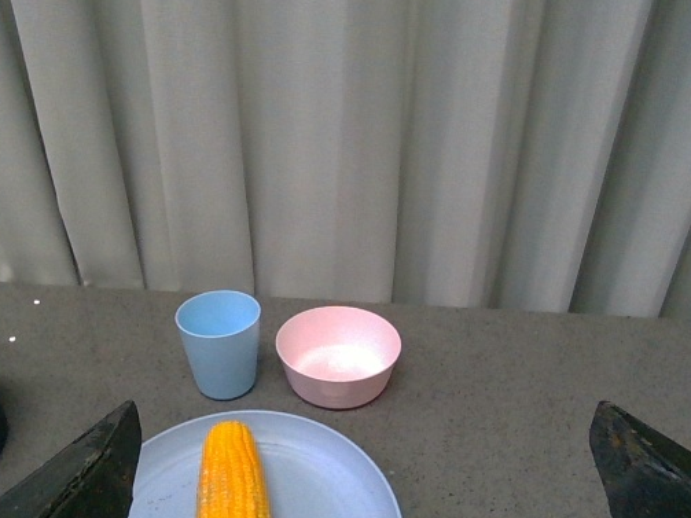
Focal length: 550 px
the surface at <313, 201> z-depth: 24.0 in
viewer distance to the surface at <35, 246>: 25.8 in
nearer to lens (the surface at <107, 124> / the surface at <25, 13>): the surface at <25, 13>
